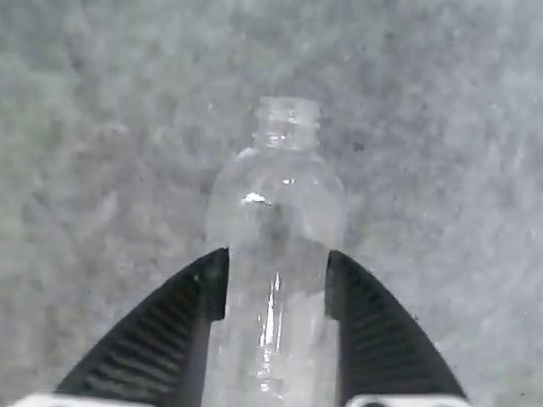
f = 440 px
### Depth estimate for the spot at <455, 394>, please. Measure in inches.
~3.2 inches.

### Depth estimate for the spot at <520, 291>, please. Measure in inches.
~7.9 inches.

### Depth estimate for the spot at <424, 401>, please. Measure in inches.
~3.1 inches.

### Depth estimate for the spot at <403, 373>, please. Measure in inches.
~3.5 inches.

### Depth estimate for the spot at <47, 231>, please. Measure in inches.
~5.6 inches.

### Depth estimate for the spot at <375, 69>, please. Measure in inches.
~6.3 inches.

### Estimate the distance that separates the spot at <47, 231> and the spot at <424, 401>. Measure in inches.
~4.7 inches.

